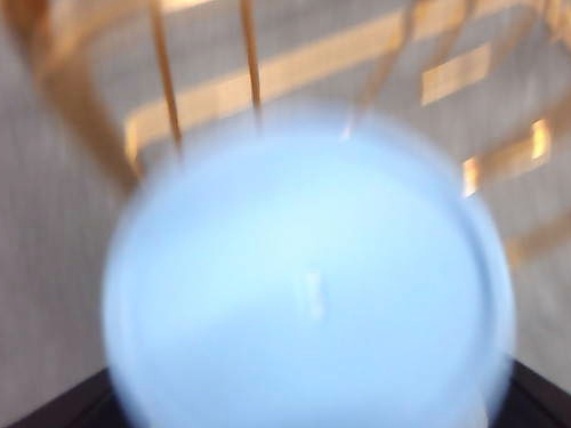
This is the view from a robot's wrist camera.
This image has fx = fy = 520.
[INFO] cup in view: Yes
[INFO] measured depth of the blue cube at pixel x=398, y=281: Can't see any blue cube
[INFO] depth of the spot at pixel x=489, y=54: 0.27 m
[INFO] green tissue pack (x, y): Not in view
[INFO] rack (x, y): x=324, y=62
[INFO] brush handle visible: No
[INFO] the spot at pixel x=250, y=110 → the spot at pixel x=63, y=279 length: 0.11 m
